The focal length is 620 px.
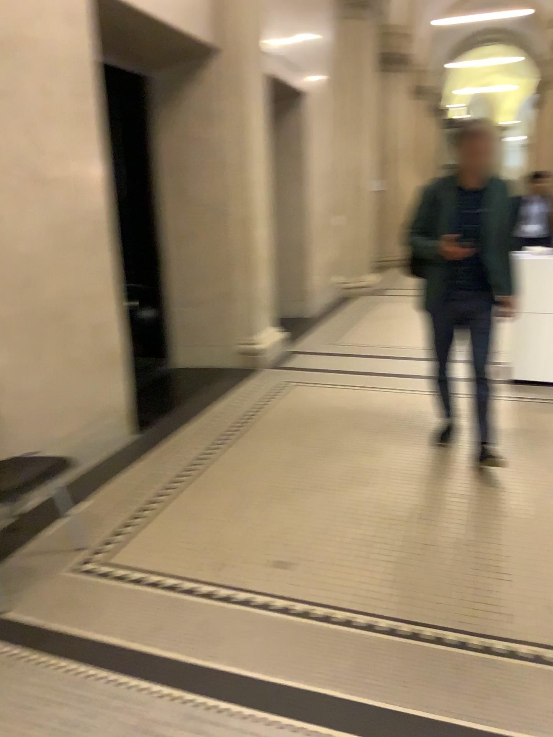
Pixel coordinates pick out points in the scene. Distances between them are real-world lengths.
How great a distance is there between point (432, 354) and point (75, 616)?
7.99ft

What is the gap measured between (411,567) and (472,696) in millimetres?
694

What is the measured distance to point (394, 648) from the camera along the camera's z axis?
209 cm

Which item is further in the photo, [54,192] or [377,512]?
[54,192]

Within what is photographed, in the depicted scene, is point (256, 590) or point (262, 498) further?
point (262, 498)

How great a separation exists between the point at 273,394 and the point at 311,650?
114 inches

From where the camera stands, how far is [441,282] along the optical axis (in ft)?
11.4

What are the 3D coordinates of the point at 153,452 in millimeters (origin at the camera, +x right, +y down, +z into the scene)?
(-777, 533, 3832)

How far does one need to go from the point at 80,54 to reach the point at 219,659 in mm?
3097

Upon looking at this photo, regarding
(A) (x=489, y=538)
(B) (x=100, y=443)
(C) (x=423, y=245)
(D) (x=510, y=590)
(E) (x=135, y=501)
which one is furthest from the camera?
(B) (x=100, y=443)

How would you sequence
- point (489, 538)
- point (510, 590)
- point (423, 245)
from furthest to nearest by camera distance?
point (423, 245), point (489, 538), point (510, 590)

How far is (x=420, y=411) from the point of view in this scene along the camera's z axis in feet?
14.5

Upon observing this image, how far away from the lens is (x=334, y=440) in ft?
13.0

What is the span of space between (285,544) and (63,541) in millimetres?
1027

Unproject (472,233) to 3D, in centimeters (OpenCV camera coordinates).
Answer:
(107, -73, 338)

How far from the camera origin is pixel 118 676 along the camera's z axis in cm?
202

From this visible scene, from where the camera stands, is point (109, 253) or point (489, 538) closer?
point (489, 538)

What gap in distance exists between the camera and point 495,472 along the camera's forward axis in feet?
11.3

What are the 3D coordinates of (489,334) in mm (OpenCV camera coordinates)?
(1198, -183, 3484)

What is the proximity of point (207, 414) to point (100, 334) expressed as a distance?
1.11m

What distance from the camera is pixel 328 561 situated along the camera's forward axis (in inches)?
103

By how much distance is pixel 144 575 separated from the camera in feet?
8.36

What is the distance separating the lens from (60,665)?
6.84 ft
